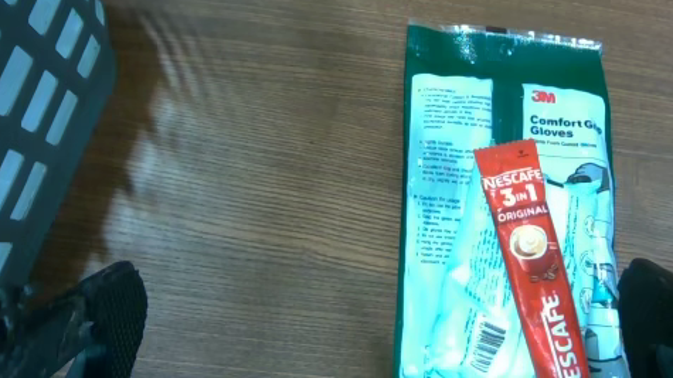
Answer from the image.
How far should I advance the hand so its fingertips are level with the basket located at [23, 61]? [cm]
About 10.2 centimeters.
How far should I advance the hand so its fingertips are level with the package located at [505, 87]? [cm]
About 20.2 centimeters.
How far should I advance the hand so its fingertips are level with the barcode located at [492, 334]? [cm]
About 8.3 centimeters.
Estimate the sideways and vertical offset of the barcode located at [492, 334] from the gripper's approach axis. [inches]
Right by 2.0 inches, down by 4.6 inches.
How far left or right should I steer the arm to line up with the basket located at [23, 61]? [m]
Left by 0.143 meters.
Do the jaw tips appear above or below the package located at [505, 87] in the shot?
Below.
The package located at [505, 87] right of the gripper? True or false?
True.
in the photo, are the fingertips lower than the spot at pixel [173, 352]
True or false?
False.
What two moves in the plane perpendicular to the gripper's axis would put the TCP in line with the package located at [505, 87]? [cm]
Right by 7.6 centimeters, down by 3.5 centimeters.
